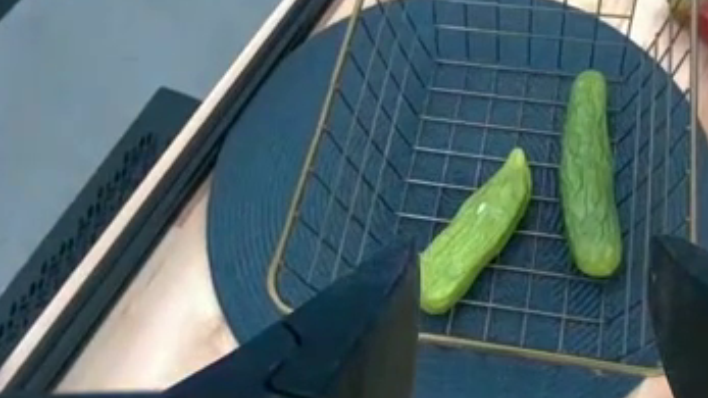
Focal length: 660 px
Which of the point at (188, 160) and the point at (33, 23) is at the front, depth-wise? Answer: point at (188, 160)
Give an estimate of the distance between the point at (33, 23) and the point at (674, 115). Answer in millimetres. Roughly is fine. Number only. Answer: 1801
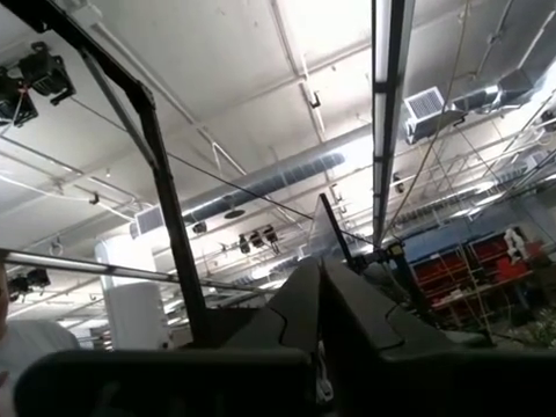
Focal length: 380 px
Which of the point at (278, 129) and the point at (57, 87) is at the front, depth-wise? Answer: point at (57, 87)
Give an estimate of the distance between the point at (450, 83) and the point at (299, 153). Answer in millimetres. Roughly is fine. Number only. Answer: 1495
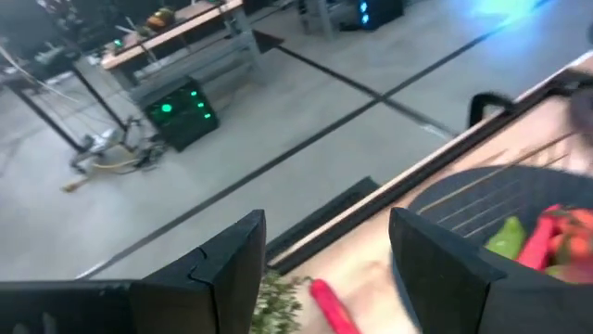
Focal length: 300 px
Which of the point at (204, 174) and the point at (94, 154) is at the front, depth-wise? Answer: point at (204, 174)
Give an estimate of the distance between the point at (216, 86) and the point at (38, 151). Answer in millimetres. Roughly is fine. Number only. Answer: 2402
